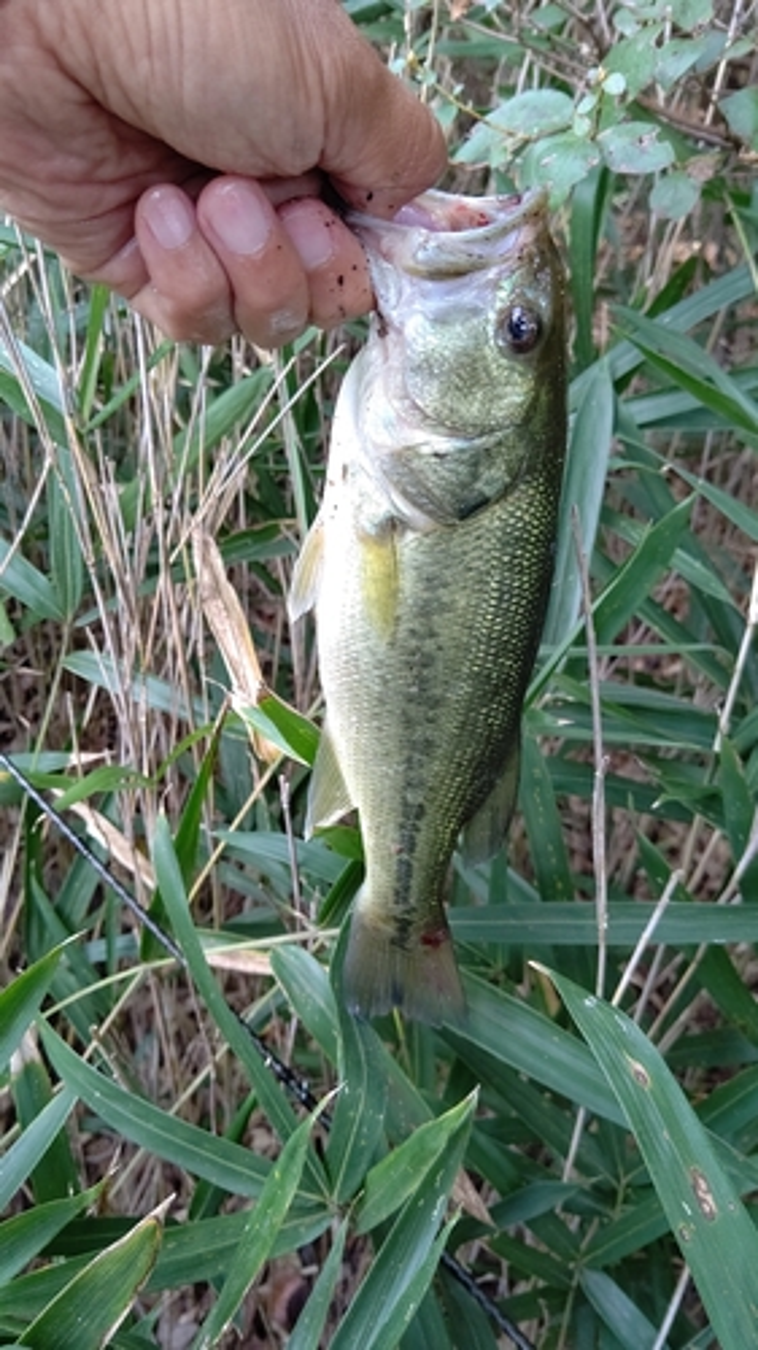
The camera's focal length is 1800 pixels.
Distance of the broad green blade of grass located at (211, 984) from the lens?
Around 60.1 cm.
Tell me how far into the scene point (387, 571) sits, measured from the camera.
Around 58.9 cm.
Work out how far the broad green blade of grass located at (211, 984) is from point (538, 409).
Around 21.8 cm.
